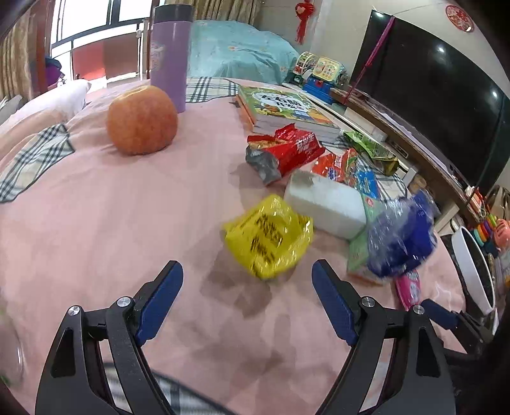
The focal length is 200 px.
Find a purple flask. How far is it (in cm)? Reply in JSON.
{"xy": [169, 57], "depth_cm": 21.0}
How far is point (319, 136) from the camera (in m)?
0.30
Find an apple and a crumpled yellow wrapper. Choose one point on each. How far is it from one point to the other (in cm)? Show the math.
Apple: pixel (142, 120), depth ≈ 17.7 cm
Crumpled yellow wrapper: pixel (271, 236), depth ≈ 12.2 cm
Offset across the image ≈ 17.1 cm
Depth offset = 17.7 − 12.2 = 5.5 cm
Distance = √(offset across the image² + depth offset²) = √(17.1² + 5.5²) = 18.0 cm
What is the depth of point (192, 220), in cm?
16.0
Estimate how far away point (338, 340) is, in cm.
11.1
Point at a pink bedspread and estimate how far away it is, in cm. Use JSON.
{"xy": [127, 223], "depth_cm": 14.4}
